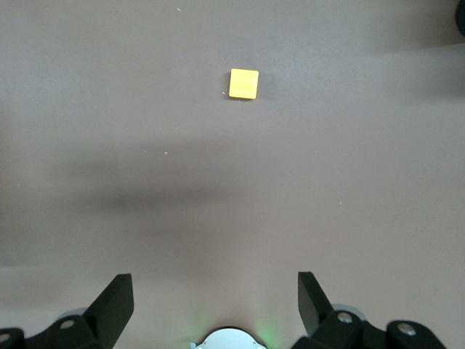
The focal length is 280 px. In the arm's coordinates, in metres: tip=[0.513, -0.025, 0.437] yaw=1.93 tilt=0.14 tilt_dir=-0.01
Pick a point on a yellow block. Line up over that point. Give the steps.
Yellow block: at (244, 80)
Where the gripper would land: (237, 152)
Offset right in the image ≈ 0.014 m
Offset up in the image ≈ 0.141 m
Image right, in the arm's axes = (cos(yaw), sin(yaw)) = (cos(1.93), sin(1.93)) = (-0.352, 0.936)
Image up, in the arm's axes = (-sin(yaw), cos(yaw)) = (-0.936, -0.352)
Move = offset right × image right + offset up × image up = 0.014 × (-0.352, 0.936) + 0.141 × (-0.936, -0.352) = (-0.137, -0.037) m
Goal = tip + move = (0.513, -0.025) + (-0.137, -0.037) = (0.376, -0.062) m
Distance to move = √((-0.137)² + (-0.037)²) = 0.142 m
Lined up before moving (within 0.02 m)? 0.142 ≥ 0.02, so no
